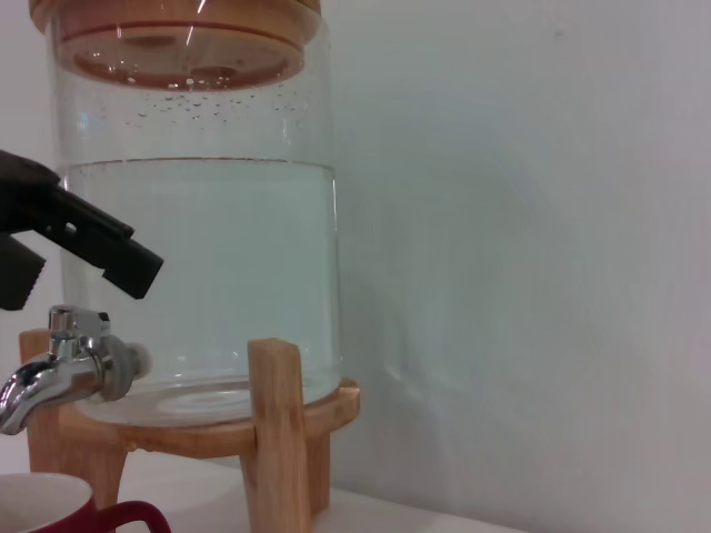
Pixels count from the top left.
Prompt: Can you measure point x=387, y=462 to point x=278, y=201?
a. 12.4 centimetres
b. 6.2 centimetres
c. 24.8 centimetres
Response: c. 24.8 centimetres

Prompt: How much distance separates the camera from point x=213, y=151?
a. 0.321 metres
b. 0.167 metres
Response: a. 0.321 metres

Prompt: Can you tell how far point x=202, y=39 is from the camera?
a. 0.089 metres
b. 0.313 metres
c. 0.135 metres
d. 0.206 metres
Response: b. 0.313 metres

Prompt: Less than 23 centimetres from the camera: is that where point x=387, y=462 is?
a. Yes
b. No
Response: b. No

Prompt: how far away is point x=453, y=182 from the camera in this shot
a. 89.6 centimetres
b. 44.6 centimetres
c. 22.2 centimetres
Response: b. 44.6 centimetres

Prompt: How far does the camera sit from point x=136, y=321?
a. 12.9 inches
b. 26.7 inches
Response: a. 12.9 inches

